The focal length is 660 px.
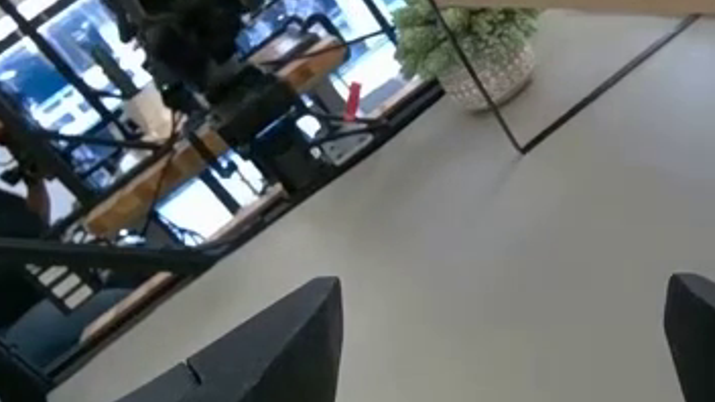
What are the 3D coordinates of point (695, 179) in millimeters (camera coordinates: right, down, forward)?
(191, -12, 355)

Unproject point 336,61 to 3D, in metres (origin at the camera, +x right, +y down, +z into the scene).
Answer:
(-0.039, -0.276, 1.342)

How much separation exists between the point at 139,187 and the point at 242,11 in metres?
1.383

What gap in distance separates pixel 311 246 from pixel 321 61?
75.4 centimetres

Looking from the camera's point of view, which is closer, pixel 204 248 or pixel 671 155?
pixel 671 155

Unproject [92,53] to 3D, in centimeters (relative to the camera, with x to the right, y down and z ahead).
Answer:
(-77.3, -43.6, 209.8)

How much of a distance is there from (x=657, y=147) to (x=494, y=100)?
23.5 cm

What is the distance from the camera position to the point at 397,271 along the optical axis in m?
0.498

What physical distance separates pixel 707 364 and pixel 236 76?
626mm

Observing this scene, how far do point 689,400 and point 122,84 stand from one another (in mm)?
2224

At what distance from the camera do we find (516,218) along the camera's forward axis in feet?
1.474

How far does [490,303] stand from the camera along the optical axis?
1.282 ft

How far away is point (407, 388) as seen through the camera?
378 millimetres

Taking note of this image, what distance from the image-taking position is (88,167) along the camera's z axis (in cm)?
205.1

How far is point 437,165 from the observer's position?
614mm

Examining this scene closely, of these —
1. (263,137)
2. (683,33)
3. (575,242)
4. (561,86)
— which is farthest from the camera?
(263,137)

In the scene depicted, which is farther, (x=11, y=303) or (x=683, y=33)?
(x=11, y=303)

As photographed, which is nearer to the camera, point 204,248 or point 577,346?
point 577,346

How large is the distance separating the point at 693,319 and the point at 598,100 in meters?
0.450

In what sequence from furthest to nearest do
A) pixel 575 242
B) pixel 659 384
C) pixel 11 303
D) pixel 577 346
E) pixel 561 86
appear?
pixel 11 303 → pixel 561 86 → pixel 575 242 → pixel 577 346 → pixel 659 384

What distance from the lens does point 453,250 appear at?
0.468 meters

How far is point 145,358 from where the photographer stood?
68.2 centimetres

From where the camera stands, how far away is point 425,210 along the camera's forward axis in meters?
0.552
